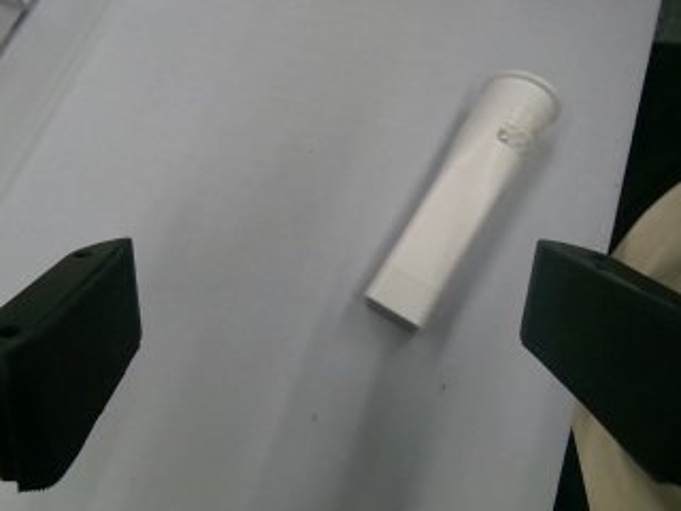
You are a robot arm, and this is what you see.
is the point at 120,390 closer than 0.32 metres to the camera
Yes
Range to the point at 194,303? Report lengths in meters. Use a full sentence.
Relative to the camera, the point at 194,303 sits at a depth of 0.162 metres.
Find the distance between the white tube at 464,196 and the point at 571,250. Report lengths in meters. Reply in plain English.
Straight-line distance, the white tube at 464,196 to the point at 571,250: 0.060 metres.
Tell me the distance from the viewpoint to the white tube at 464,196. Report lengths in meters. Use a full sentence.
The white tube at 464,196 has a depth from the camera of 0.152 metres.
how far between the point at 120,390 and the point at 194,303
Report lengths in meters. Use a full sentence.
Measured in 3D, the distance from the point at 120,390 to the point at 194,303 is 0.039 metres.
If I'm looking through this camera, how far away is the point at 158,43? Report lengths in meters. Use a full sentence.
Seen from the camera, the point at 158,43 lies at a depth of 0.196 metres.
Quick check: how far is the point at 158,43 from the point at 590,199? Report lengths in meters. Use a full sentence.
A straight line from the point at 158,43 to the point at 590,199 would be 0.185 metres long.
